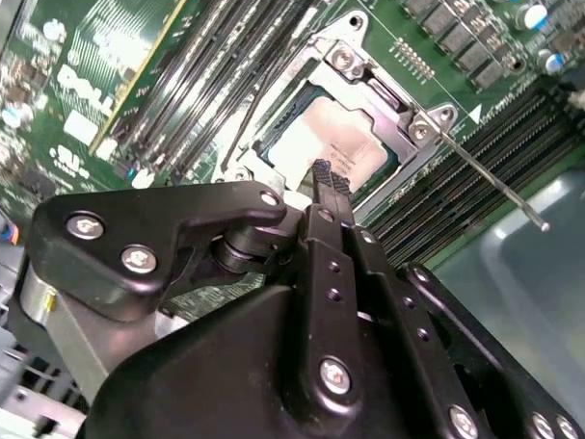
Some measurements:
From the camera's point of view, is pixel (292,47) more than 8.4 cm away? Yes.
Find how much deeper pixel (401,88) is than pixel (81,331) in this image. About 9.6 cm.
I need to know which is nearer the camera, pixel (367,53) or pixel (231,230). Pixel (231,230).
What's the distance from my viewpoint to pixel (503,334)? About 15.7 cm.
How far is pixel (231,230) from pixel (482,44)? About 12.3 cm.
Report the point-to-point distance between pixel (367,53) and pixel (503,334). About 12.9 cm.
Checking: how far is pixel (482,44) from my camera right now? About 14.8 cm.
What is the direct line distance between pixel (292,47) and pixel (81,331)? About 13.1 cm.
